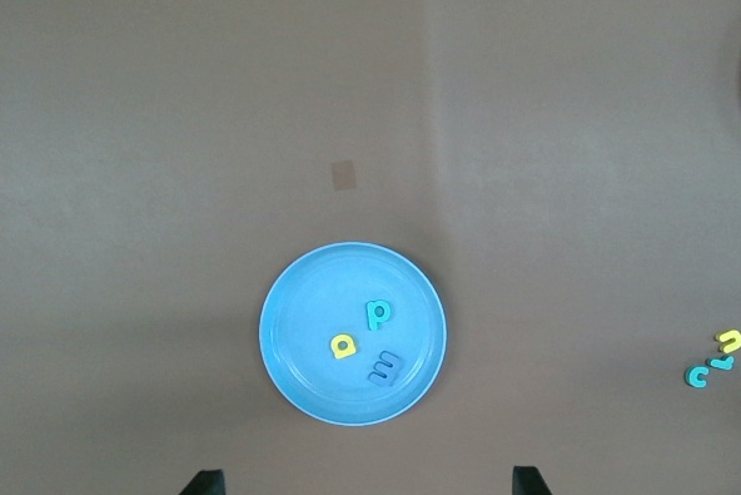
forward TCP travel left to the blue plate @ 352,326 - 14.5 in.
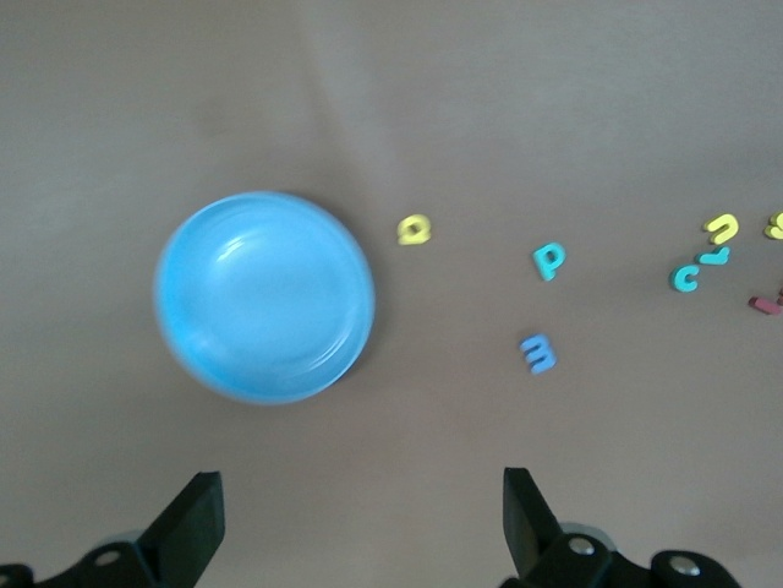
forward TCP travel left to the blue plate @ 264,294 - 11.6 in.
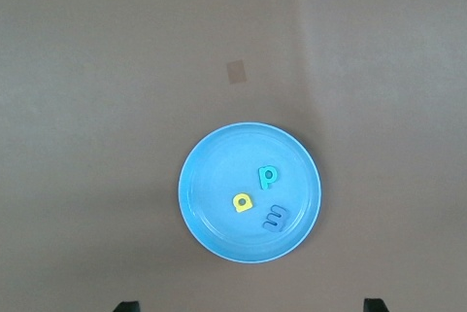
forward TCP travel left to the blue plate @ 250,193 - 14.8 in.
